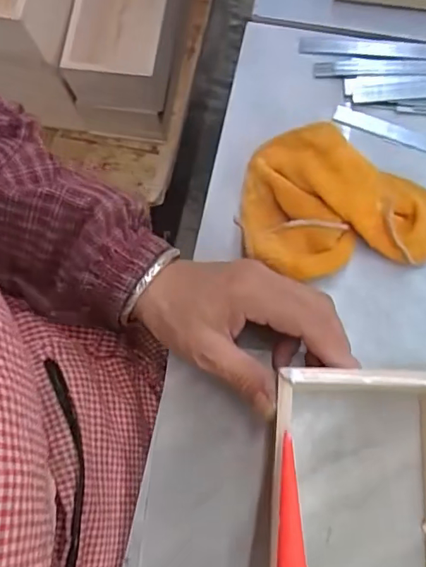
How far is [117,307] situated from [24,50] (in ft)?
1.231

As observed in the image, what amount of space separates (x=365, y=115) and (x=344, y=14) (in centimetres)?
9.2

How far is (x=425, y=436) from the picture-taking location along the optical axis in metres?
0.301

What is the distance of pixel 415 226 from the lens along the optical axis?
33.9cm

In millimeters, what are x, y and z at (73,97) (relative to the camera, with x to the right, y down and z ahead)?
(-161, -218, 616)

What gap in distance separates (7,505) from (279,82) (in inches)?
13.76

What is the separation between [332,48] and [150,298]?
0.256m

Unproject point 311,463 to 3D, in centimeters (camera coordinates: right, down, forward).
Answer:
(6.3, 11.4, 30.7)

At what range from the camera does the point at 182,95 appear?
687 millimetres

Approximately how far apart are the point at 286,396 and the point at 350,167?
0.534 feet

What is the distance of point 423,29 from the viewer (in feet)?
1.265

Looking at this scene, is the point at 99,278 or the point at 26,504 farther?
the point at 99,278

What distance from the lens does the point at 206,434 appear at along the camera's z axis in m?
0.315

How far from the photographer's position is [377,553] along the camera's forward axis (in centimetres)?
28.7

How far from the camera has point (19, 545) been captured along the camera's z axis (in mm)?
170

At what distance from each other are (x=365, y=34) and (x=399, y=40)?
0.027 m

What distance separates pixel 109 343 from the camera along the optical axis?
36.5 centimetres

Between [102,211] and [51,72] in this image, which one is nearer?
[102,211]

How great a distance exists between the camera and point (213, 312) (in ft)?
0.928

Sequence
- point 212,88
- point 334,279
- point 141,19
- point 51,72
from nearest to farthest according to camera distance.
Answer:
point 334,279
point 51,72
point 141,19
point 212,88

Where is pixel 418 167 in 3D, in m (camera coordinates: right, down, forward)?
(0.154, -0.087, 0.363)

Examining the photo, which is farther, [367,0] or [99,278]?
[367,0]

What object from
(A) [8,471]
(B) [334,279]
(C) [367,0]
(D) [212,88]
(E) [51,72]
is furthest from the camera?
(D) [212,88]
